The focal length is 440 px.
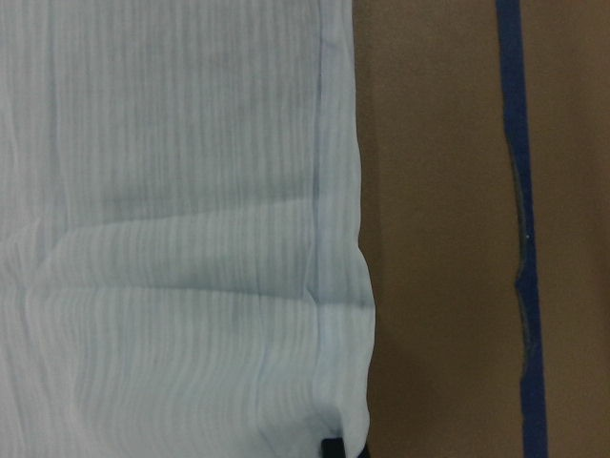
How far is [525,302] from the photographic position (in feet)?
0.595

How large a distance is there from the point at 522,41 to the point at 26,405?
263 mm

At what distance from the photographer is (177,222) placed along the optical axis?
189 mm

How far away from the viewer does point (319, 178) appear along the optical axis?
18.4 cm

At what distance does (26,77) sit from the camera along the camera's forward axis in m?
0.193

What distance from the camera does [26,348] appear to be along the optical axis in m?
0.192

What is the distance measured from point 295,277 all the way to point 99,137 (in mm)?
104

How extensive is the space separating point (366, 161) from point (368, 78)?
35 mm

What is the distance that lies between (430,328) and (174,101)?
14.4cm

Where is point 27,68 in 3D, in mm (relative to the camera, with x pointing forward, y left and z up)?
(193, 122, 70)

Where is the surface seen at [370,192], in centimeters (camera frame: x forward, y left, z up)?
(18.5, -2.7, 1.5)

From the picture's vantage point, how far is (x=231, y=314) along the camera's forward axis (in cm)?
18.8

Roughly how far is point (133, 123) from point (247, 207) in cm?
6.1

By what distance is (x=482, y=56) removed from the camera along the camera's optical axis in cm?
18.4

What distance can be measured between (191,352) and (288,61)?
130 millimetres

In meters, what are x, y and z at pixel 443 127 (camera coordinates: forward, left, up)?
(0.184, -0.057, 0.042)

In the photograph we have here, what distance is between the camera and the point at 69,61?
0.626 ft

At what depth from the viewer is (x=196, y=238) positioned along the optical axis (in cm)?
18.9
